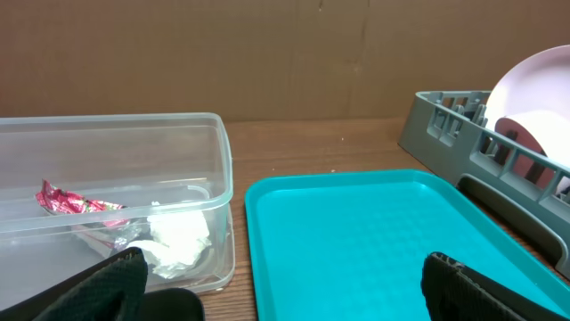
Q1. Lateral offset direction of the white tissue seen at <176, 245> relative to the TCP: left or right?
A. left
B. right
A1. A

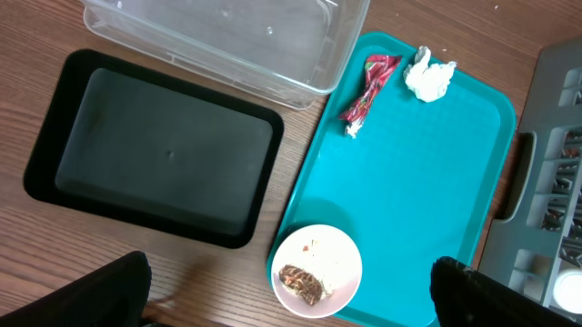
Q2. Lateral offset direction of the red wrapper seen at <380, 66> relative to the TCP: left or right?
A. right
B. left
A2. A

